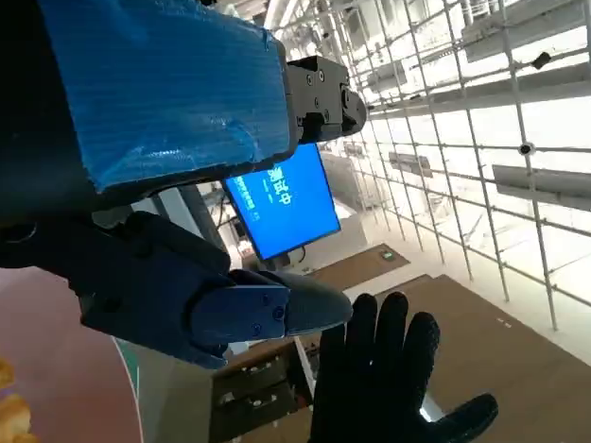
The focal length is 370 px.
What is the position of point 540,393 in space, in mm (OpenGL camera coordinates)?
(1478, -1039, -2202)

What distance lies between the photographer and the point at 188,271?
0.115 meters

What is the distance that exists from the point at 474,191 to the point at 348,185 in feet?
6.371

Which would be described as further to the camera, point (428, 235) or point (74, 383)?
point (428, 235)

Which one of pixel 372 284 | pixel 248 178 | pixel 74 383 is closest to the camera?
pixel 74 383

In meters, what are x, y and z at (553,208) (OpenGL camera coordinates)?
(1.964, 0.101, -2.790)

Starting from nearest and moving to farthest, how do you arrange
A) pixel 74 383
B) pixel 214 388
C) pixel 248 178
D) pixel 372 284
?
pixel 74 383
pixel 248 178
pixel 214 388
pixel 372 284

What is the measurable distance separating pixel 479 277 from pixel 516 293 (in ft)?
1.676

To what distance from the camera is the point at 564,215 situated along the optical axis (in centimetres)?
272.3

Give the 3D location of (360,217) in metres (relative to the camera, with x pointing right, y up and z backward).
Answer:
(0.888, 0.051, -5.059)

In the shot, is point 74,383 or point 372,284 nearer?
point 74,383

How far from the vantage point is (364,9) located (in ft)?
13.774

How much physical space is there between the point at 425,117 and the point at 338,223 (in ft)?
9.480

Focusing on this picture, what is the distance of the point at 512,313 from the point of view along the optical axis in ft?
9.981

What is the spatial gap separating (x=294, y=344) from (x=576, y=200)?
247.0cm

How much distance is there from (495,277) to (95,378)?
12.787 ft

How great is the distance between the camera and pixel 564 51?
7.196ft

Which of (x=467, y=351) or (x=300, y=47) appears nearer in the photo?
(x=467, y=351)

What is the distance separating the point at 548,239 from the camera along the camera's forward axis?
2.914m

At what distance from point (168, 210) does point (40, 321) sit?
890mm

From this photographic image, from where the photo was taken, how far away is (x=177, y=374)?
265.7 cm

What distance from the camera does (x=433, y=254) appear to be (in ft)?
14.342

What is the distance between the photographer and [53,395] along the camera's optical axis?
0.273m
